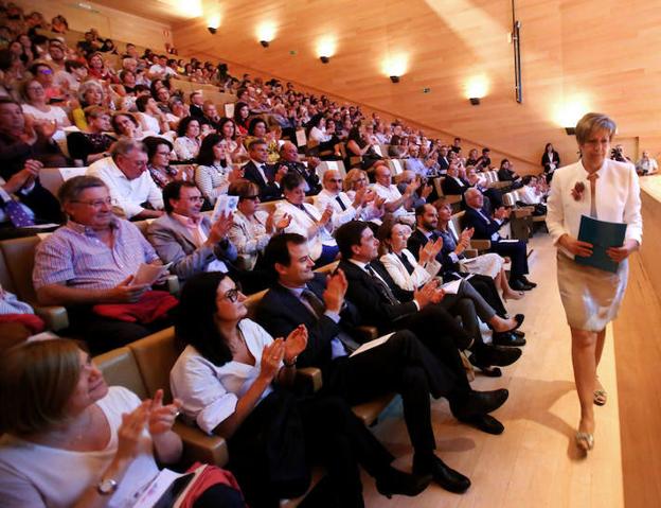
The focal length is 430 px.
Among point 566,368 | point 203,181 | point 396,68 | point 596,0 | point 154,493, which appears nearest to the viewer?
point 154,493

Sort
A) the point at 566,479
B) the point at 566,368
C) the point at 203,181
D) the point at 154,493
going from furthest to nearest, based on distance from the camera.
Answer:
the point at 203,181 → the point at 566,368 → the point at 566,479 → the point at 154,493

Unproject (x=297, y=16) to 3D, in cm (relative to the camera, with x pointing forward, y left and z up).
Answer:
(984, 76, 540)

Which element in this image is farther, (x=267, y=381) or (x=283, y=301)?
(x=283, y=301)

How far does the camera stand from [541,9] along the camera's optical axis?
24.3 feet

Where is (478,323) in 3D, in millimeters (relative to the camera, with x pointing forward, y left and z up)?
(2133, -728, -345)

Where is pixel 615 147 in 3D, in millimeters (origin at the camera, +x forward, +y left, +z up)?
(6617, -4365, 1620)

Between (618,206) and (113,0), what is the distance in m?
11.5

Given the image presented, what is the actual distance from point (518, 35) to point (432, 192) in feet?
14.9

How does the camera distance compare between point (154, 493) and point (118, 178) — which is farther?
point (118, 178)

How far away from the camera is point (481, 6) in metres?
7.86

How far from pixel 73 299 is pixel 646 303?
3.01 metres

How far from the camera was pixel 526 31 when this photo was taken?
7598 millimetres

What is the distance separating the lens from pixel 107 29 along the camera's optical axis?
9.88 metres

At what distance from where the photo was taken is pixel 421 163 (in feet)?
20.4

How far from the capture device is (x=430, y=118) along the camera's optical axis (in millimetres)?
8914

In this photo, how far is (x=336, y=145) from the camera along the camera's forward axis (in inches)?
243

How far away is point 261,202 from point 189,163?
0.90 metres

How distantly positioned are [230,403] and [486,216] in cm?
306

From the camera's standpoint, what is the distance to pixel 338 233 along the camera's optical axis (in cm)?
202

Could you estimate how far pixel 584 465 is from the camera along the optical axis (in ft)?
4.81

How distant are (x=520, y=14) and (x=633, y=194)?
7611 millimetres
